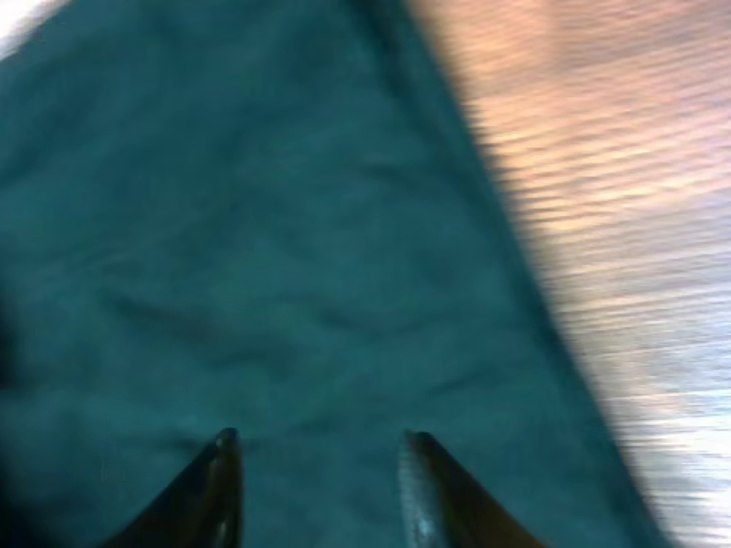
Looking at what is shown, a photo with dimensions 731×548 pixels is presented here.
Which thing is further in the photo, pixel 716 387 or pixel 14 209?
pixel 14 209

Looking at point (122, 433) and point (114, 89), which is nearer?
point (114, 89)

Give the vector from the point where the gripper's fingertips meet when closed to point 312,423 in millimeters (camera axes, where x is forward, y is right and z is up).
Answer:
(104, -15, -26)

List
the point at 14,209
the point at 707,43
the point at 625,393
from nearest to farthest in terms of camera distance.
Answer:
the point at 707,43, the point at 625,393, the point at 14,209

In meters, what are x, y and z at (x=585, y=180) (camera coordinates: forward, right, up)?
(0.160, 0.069, 0.030)

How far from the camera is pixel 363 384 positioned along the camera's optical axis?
192 mm

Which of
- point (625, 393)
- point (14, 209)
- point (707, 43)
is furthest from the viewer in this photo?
point (14, 209)

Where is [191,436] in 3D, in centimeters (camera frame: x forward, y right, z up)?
(21.4, -7.7, -7.2)

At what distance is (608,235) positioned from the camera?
162 mm

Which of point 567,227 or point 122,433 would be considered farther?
point 122,433

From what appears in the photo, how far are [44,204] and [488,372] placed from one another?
0.660 feet

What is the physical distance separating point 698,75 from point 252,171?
0.145 m

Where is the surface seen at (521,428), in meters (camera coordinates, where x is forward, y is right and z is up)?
(0.183, 0.056, -0.056)

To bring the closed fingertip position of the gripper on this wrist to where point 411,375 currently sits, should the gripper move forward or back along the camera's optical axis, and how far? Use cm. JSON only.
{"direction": "forward", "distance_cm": 9.2}

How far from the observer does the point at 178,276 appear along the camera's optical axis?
7.96 inches

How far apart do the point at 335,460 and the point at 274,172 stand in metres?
0.117

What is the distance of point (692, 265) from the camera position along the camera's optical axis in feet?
0.521

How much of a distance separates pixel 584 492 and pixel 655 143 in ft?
0.398

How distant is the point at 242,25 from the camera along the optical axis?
174mm

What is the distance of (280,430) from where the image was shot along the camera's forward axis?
0.202 m

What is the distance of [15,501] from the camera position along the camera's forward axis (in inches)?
9.69

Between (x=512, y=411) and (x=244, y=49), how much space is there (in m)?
0.163

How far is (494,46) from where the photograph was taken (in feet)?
0.519

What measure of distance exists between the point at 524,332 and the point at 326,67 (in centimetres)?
11.5

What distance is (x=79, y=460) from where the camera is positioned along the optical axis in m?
0.231

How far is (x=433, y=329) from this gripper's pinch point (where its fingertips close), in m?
0.094

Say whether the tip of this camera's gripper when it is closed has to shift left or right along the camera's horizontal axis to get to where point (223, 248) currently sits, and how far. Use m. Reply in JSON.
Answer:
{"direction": "left", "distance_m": 0.051}
